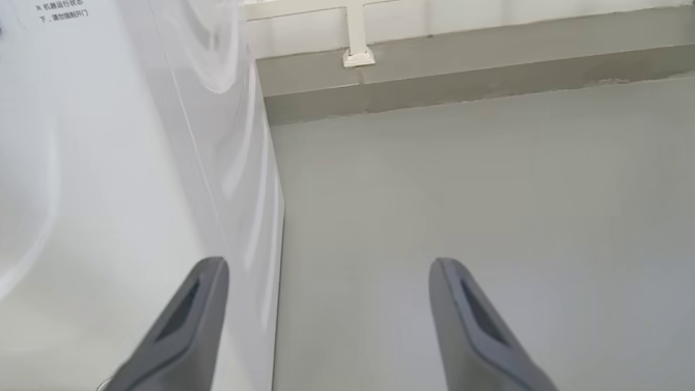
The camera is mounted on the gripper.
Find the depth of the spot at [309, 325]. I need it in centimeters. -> Roughly 65.2 centimeters
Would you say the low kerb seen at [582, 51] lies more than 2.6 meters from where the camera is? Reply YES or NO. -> NO
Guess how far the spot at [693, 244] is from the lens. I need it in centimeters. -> Roughly 69.5 centimeters
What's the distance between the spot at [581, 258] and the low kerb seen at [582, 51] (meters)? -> Roughly 0.567 meters
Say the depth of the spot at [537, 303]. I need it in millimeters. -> Roughly 644 millimeters
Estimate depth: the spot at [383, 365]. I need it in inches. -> Roughly 23.4 inches
